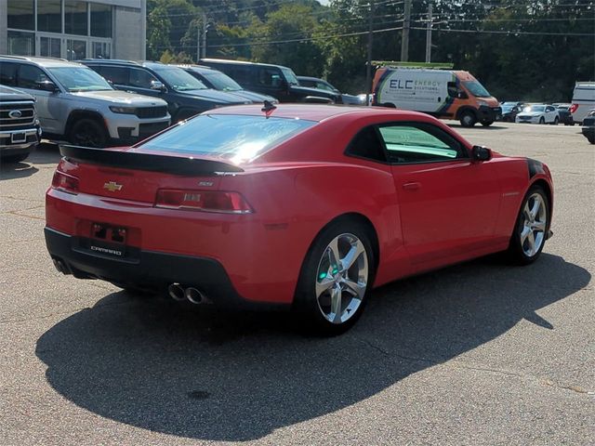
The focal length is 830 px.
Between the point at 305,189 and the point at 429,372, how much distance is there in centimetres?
131

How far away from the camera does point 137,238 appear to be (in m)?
4.90

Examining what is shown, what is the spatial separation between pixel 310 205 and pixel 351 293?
2.52 ft

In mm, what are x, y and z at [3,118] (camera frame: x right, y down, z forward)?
(-4634, -1647, 13078)

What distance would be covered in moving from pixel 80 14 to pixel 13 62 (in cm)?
1725

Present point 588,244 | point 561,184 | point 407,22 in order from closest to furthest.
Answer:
point 588,244, point 561,184, point 407,22

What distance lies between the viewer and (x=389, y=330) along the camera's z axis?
219 inches

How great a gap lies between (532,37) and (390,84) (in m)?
47.1

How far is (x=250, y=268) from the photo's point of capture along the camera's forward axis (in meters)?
4.75

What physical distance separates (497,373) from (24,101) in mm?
10767

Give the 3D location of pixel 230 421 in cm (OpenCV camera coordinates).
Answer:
(-33, 96, 403)

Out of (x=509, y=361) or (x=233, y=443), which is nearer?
(x=233, y=443)

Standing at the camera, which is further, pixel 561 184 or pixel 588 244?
pixel 561 184

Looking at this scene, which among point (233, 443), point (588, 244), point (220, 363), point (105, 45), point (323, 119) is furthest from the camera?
point (105, 45)

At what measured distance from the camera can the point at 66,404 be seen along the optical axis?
4.18 m

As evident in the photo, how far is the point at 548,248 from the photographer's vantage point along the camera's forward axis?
8.42 m

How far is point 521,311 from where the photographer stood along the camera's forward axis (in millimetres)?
6102

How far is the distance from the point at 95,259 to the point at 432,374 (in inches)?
84.0

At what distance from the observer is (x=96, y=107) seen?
15.3 meters

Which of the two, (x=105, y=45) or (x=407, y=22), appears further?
(x=407, y=22)

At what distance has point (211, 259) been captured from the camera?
4.70m

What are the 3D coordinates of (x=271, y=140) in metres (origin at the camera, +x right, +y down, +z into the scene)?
(-0.17, -0.54, 5.48)

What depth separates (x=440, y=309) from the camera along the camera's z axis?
6.07 meters
